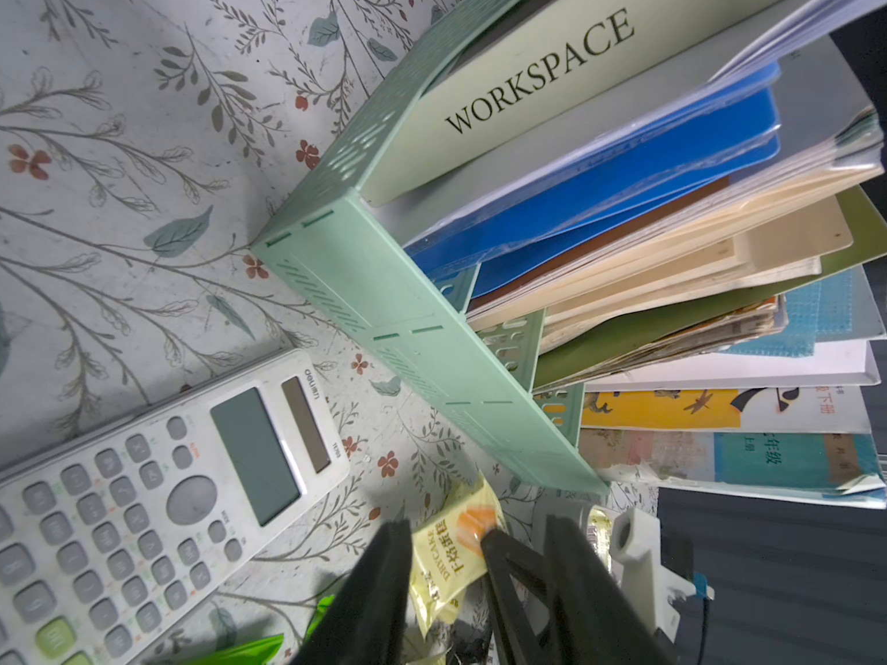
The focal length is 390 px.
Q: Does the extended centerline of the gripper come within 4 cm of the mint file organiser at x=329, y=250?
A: no
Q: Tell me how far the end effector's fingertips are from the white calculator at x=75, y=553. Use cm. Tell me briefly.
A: The white calculator is 15 cm away.
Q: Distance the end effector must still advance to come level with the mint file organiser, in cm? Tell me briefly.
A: Close to 12 cm.
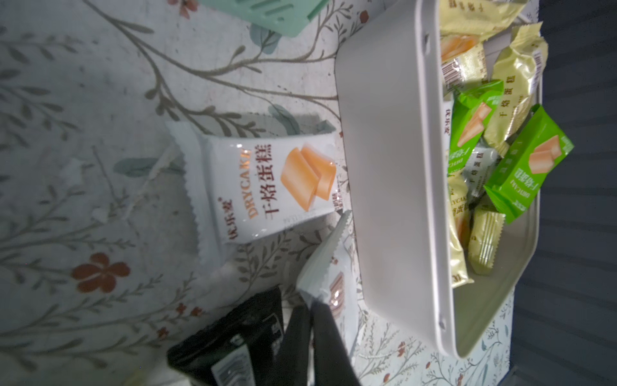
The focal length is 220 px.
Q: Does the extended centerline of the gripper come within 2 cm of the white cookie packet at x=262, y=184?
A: no
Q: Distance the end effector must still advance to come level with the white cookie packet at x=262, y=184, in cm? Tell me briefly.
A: Close to 2 cm.
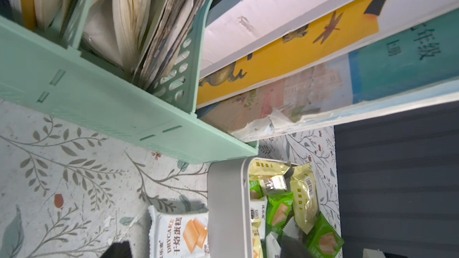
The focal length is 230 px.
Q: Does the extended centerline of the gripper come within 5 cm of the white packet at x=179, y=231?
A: no
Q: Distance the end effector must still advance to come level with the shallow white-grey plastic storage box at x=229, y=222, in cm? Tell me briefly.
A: Close to 11 cm.
